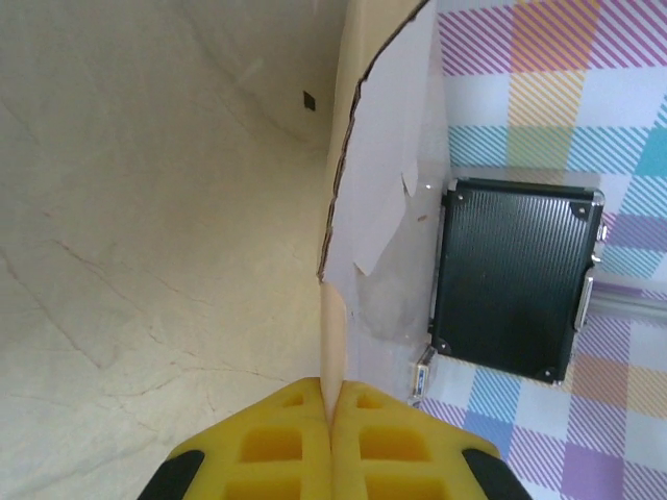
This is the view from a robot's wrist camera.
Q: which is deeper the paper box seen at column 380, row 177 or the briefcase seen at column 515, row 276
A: The briefcase sits farther back.
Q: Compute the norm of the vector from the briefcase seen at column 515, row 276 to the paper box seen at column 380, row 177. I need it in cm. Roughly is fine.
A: It's about 32cm.
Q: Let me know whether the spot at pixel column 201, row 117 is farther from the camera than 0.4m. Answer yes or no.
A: No
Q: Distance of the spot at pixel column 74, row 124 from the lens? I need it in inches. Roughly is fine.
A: It's roughly 5in from the lens.
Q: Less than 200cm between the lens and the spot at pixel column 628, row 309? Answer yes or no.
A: Yes
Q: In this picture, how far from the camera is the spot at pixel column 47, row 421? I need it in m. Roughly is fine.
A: 0.15m.
